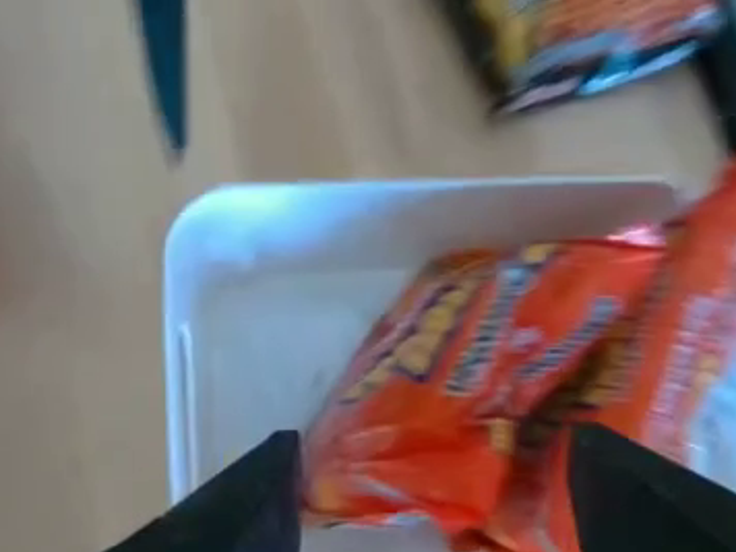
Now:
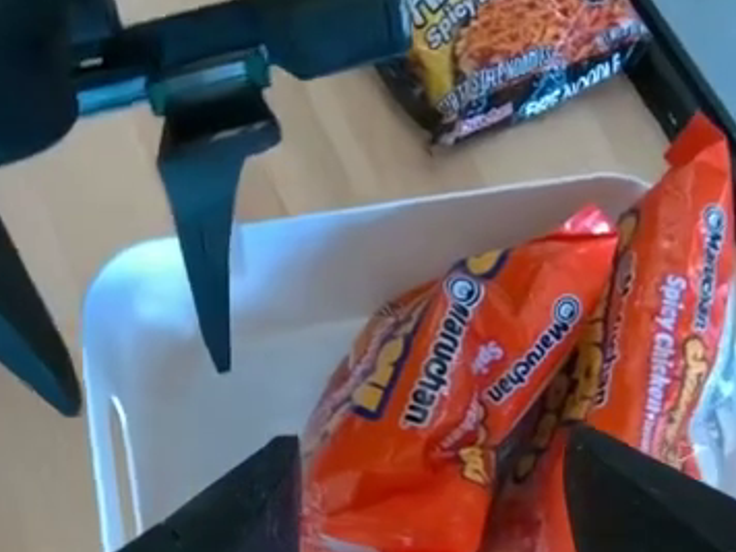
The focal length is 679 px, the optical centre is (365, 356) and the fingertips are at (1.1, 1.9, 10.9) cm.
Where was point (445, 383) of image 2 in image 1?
[484, 360]
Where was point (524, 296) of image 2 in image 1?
[566, 292]
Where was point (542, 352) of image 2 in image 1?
[573, 343]
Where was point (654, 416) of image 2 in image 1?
[662, 416]
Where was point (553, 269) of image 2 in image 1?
[596, 273]
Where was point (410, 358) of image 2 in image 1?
[457, 333]
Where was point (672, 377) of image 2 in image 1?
[684, 384]
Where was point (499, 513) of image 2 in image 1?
[512, 472]
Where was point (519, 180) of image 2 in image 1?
[575, 170]
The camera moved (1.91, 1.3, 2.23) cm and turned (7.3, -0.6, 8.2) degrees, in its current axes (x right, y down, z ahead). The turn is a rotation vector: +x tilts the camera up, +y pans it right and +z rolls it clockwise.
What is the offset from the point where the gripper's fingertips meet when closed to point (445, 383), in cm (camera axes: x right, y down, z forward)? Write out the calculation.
In image 1: (484, 360)
Lens distortion: small
With the camera's turn undone = (484, 360) rotated by (-7.3, 0.6, -8.2) degrees = (498, 429)
Shift in x = 498 - 445 = 53 px
Pixels from centre = 498 - 365 = 133 px
Depth = (focal length * move right - pixels from centre * move ahead) / shift = (679 * 1.91 - 133 * 2.23) / 53 = (1296.89 - 296.59) / 53 = 1000.3 / 53 = 18.9 cm
Right of the camera = (x - centre x) * depth / focal length = (445 - 365) * 18.9 / 679 = 2.2 cm
Down from the camera = (y - centre y) * depth / focal length = (383 - 356) * 18.9 / 679 = 0.8 cm
Offset = (right, down, depth) - fingertips = (2.2, 0.8, 18.9) - (1.1, 1.9, 10.9) = (1.1, -1.1, 8.0) cm
Between the fingers? no
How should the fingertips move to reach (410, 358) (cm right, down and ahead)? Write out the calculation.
In image 1: (457, 333)
Lens distortion: small
With the camera's turn undone = (457, 333) rotated by (-7.3, 0.6, -8.2) degrees = (466, 406)
Shift in x = 466 - 410 = 56 px
Pixels from centre = 466 - 365 = 101 px
Depth = (focal length * move right - pixels from centre * move ahead) / shift = (679 * 1.91 - 101 * 2.23) / 56 = (1296.89 - 225.23) / 56 = 1071.66 / 56 = 19.1 cm
Right of the camera = (x - centre x) * depth / focal length = (410 - 365) * 19.1 / 679 = 1.3 cm
Down from the camera = (y - centre y) * depth / focal length = (358 - 356) * 19.1 / 679 = 0.1 cm
Offset = (right, down, depth) - fingertips = (1.3, 0.1, 19.1) - (1.1, 1.9, 10.9) = (0.2, -1.8, 8.2) cm
Between the fingers? no
